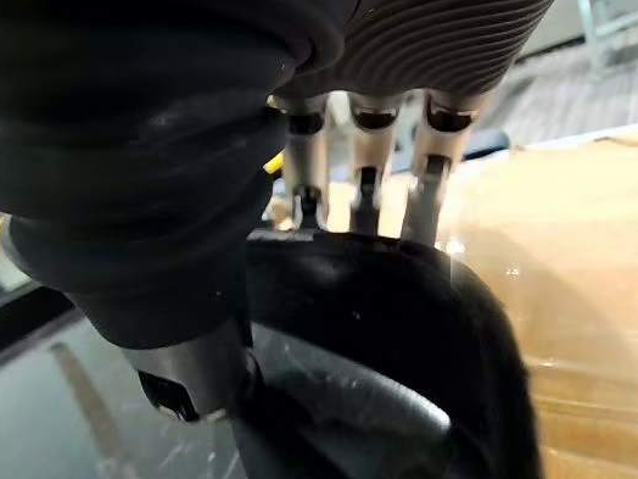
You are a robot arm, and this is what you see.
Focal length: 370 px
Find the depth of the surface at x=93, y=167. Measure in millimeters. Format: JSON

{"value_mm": 44}

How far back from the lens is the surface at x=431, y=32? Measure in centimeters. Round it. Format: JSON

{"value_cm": 6}

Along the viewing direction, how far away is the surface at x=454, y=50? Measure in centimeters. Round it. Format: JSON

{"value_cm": 7}

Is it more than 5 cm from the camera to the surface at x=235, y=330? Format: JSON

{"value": true}

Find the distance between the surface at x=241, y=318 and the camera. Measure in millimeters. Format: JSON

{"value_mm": 71}

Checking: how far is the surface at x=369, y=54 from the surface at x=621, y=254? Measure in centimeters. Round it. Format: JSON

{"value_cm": 12}

